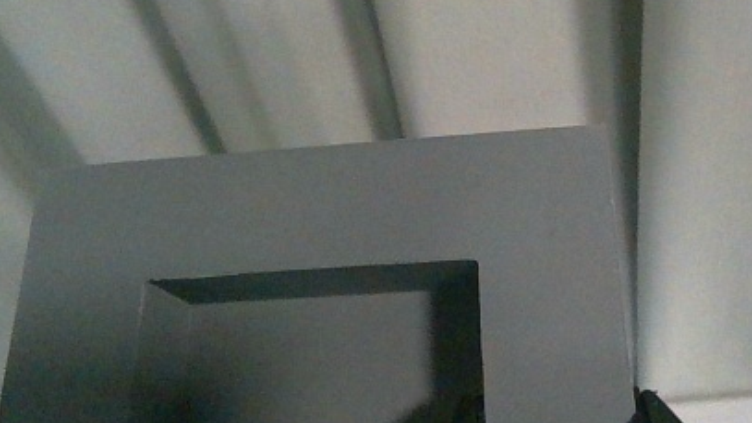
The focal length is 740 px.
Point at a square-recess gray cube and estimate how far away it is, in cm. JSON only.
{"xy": [265, 340], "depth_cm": 11.4}
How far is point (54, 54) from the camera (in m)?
0.329
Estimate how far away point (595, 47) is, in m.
0.320
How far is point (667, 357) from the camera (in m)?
0.460
